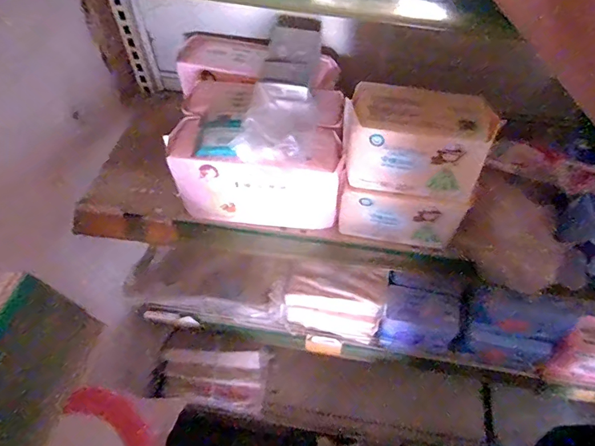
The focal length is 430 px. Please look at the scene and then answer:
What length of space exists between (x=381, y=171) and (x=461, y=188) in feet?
0.356

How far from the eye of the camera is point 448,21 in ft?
1.247

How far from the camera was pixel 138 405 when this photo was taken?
114.5 centimetres

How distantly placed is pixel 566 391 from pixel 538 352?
0.458 ft

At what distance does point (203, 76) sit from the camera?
729 millimetres

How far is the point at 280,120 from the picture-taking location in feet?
2.022

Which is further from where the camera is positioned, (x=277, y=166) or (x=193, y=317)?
(x=193, y=317)

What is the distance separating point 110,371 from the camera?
1.118 meters

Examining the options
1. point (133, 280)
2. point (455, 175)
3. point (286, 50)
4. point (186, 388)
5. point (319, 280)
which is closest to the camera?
point (455, 175)

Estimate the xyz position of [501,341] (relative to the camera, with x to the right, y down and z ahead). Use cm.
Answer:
(44.6, 26.0, 91.5)

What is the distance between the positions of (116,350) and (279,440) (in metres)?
0.504

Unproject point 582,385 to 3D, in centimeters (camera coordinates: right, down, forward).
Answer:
(63.4, 36.3, 91.9)

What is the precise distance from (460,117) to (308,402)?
3.256 ft

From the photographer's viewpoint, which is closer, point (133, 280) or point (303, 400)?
point (133, 280)

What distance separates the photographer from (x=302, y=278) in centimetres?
88.8

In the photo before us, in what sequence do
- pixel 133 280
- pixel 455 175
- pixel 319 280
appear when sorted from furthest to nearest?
pixel 133 280
pixel 319 280
pixel 455 175

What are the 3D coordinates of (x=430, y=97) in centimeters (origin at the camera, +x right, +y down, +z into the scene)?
(16.4, -15.5, 52.2)

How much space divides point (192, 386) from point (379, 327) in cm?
59.5

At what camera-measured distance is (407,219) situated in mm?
615

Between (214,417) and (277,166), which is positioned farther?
(214,417)

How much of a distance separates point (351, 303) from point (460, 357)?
0.952 feet

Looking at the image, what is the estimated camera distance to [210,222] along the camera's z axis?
2.231ft

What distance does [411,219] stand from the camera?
2.008 feet
